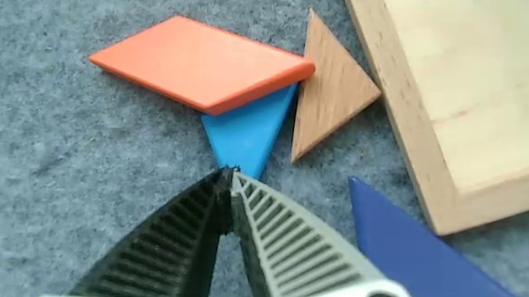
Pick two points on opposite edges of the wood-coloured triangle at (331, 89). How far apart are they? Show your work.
Actual size ≈ 2.3 cm
Opposite edges: (300, 85), (379, 96)
Apparent size = √((379 - 300)² + (96 - 85)²) = 80 px
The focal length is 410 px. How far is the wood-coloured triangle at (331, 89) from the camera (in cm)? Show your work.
Distance = focal length · actual size / apparent size = 410 · 2.3 / 80 = 11.8 cm
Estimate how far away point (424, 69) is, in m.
0.123
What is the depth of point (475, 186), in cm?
11.8
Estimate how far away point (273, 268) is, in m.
0.083
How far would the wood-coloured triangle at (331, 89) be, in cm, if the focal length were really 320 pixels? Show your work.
Distance = focal length · actual size / apparent size = 320 · 2.3 / 80 = 9.2 cm
